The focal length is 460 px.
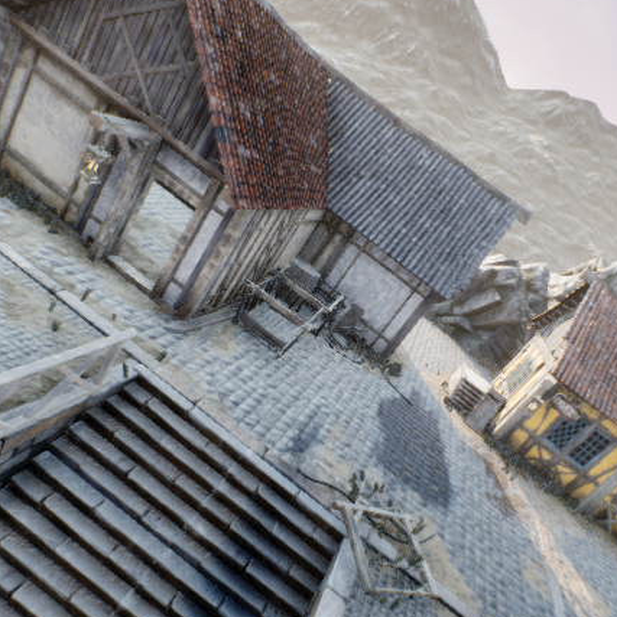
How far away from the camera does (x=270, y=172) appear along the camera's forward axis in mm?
9519

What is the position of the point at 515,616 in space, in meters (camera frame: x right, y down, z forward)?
(3.82, 5.68, 7.97)

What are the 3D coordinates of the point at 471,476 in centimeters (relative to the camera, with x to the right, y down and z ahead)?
(426, 434, 1144)

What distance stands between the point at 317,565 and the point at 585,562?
27.6 feet

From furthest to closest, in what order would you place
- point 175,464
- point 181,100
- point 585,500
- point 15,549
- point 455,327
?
point 455,327
point 585,500
point 181,100
point 175,464
point 15,549

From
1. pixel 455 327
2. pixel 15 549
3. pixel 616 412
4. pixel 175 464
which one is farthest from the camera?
pixel 455 327

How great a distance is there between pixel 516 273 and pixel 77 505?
21.0 meters

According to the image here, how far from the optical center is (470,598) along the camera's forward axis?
7731 mm

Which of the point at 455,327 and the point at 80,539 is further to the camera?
the point at 455,327

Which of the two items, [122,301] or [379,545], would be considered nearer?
[379,545]

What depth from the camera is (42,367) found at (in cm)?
547

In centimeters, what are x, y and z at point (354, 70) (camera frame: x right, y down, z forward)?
(785, -3836, 7554)

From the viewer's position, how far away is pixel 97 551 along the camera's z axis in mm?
6670

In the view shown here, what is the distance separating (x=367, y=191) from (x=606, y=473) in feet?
36.5

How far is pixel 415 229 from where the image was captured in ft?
42.7

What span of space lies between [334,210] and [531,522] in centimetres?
977

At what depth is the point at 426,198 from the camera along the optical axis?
13391 millimetres

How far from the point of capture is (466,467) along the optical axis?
1166cm

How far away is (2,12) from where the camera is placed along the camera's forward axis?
9.23 meters

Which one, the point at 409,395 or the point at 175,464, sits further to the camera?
the point at 409,395

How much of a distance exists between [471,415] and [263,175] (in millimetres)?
9984

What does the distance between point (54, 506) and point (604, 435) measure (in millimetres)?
13837

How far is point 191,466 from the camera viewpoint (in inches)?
293
